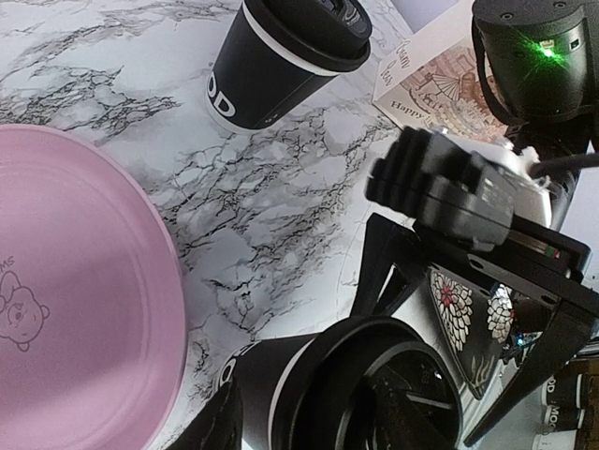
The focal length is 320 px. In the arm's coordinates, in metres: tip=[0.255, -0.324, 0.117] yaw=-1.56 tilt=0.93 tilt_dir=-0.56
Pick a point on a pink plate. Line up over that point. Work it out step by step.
Pink plate: pixel (92, 308)
Where the gripper would land: (308, 396)
Error right in the image ≈ -0.072 m
Error up in the image ≈ 0.027 m
Image right, in the arm's axes = (cos(yaw), sin(yaw)) = (cos(-1.56), sin(-1.56)) = (0.011, -1.000)
Image up, in the arm's axes = (-sin(yaw), cos(yaw)) = (1.000, 0.011)
Move = error right × image right + error up × image up = -0.072 × (0.011, -1.000) + 0.027 × (1.000, 0.011) = (0.026, 0.072) m
New position = tip + move = (0.255, -0.324) + (0.026, 0.072) = (0.281, -0.252) m
Distance to move = √(0.026² + 0.072²) = 0.077 m
Lined up before the move (within 0.02 m)? 0.077 ≥ 0.02, so no
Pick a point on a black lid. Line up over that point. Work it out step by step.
Black lid: pixel (328, 33)
Where the gripper would land: (308, 396)
Error right in the image ≈ 0.009 m
Error up in the image ≈ 0.163 m
Image right, in the arm's axes = (cos(yaw), sin(yaw)) = (cos(-1.56), sin(-1.56)) = (0.011, -1.000)
Image up, in the arm's axes = (-sin(yaw), cos(yaw)) = (1.000, 0.011)
Move = error right × image right + error up × image up = 0.009 × (0.011, -1.000) + 0.163 × (1.000, 0.011) = (0.163, -0.007) m
New position = tip + move = (0.255, -0.324) + (0.163, -0.007) = (0.418, -0.331) m
Distance to move = √(0.163² + (-0.007)²) = 0.163 m
Lined up before the move (within 0.02 m)? 0.163 ≥ 0.02, so no
